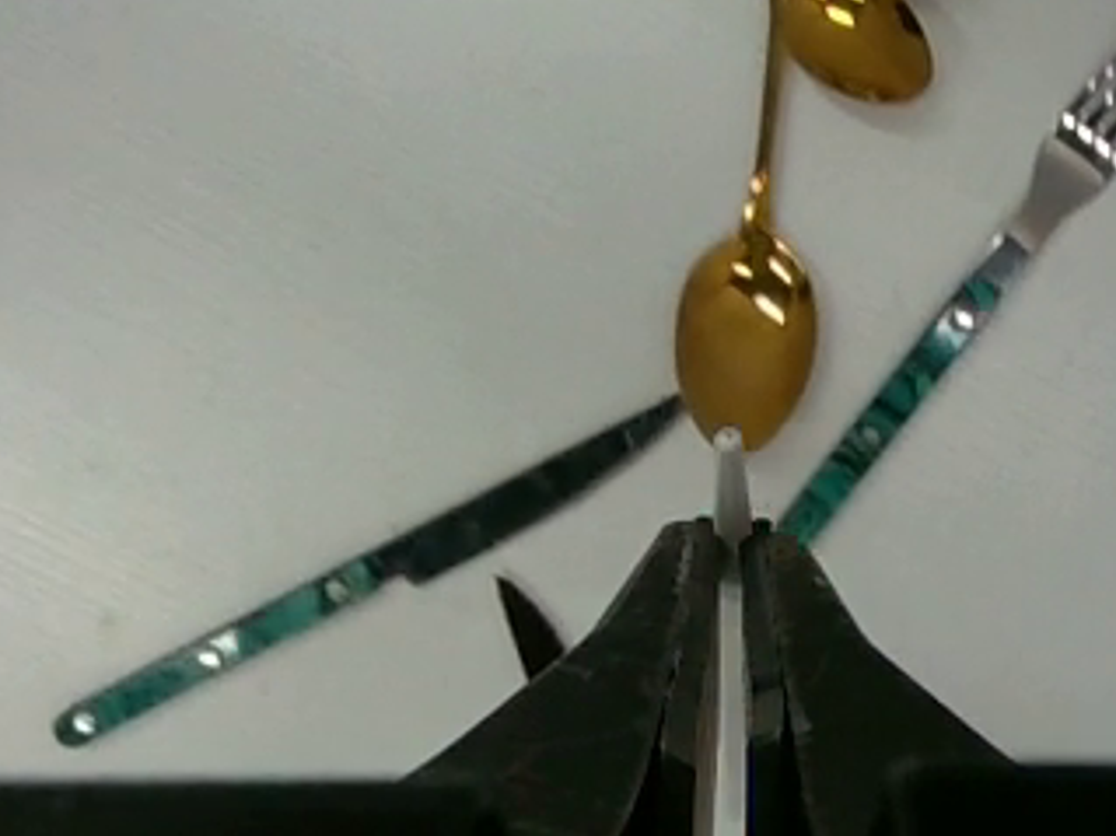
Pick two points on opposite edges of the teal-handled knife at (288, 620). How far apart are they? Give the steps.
Physical size ≈ 21.7 cm
Edge pixels: (58, 737), (666, 429)
Apparent size = sqrt((666 - 58)^2 + (737 - 429)^2) = 682 px
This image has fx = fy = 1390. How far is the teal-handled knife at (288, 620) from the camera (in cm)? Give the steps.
Depth = focal length * physical size / apparent size = 1390 * 21.7 / 682 = 44.2 cm
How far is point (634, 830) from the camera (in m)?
0.07
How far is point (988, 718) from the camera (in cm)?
43.7
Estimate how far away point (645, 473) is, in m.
0.43
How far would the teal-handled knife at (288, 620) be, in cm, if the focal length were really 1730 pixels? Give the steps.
Depth = focal length * physical size / apparent size = 1730 * 21.7 / 682 = 55.0 cm
